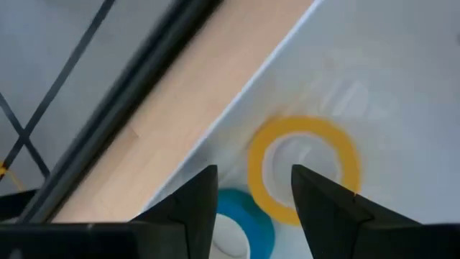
[request] Is the yellow tape seen at x=348, y=155 left or right of the robot hand?
[reply] Right.
